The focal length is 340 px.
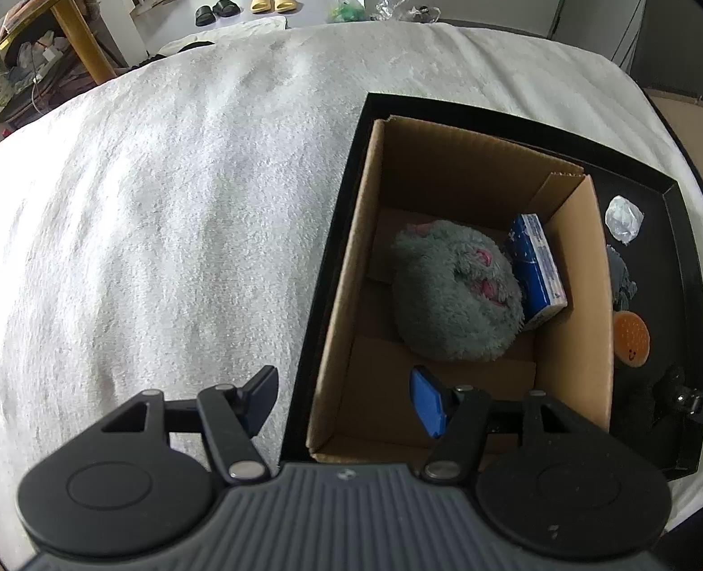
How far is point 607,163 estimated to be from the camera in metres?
0.270

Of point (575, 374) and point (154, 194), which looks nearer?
point (575, 374)

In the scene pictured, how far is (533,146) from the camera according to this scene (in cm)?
28.9

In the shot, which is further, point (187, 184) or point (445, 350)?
point (187, 184)

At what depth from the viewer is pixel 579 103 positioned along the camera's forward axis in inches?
12.74

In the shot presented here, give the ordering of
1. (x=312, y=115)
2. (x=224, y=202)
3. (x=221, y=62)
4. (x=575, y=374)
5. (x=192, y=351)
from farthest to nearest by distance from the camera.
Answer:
(x=221, y=62)
(x=312, y=115)
(x=224, y=202)
(x=192, y=351)
(x=575, y=374)

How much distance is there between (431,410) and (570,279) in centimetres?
14.1

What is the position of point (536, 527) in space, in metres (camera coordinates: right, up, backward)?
(0.032, -0.041, -0.039)

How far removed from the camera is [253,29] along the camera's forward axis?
3.670ft

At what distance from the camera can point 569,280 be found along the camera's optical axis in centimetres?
17.9

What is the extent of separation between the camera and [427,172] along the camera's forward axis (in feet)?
0.685

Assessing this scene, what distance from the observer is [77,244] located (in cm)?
28.5

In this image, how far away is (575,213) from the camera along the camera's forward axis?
179 mm

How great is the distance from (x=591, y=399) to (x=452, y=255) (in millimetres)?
111

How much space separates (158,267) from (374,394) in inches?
8.29

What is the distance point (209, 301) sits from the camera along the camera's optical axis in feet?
0.794

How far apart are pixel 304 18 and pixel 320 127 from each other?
1354 mm

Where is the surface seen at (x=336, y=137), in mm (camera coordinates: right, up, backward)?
(-14, 145, -303)

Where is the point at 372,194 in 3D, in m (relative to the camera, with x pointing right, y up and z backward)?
(0.012, 0.050, -0.181)

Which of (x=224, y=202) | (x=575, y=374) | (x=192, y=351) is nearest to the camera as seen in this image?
(x=575, y=374)

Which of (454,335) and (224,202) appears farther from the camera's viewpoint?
(224,202)

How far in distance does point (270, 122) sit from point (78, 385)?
32.9cm

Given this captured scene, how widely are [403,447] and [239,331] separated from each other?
0.457 ft
